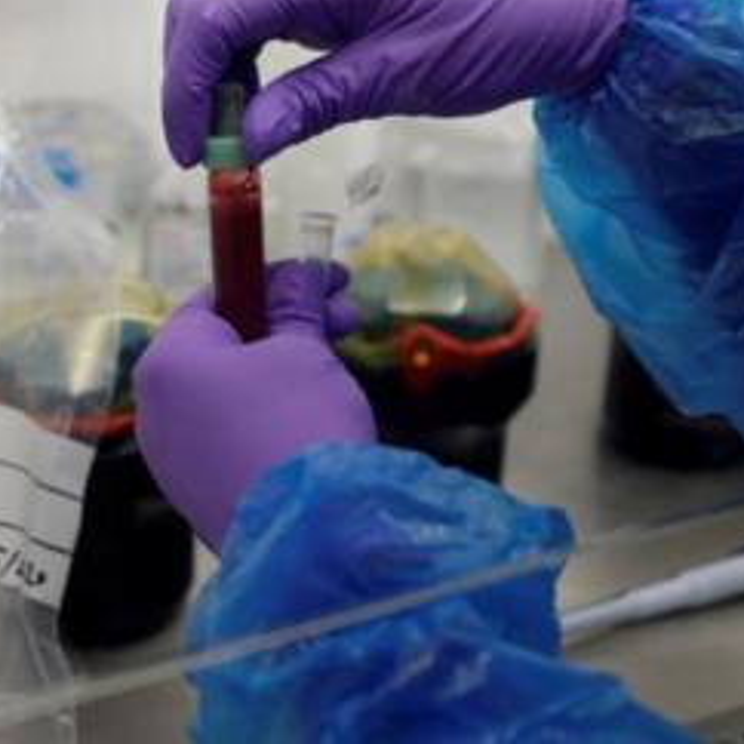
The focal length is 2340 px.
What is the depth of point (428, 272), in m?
1.011
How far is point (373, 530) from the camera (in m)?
0.729
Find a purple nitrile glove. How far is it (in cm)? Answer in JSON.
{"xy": [385, 32], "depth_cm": 83.8}
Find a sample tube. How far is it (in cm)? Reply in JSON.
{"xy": [235, 219], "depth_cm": 80.1}
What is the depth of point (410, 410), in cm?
98.5
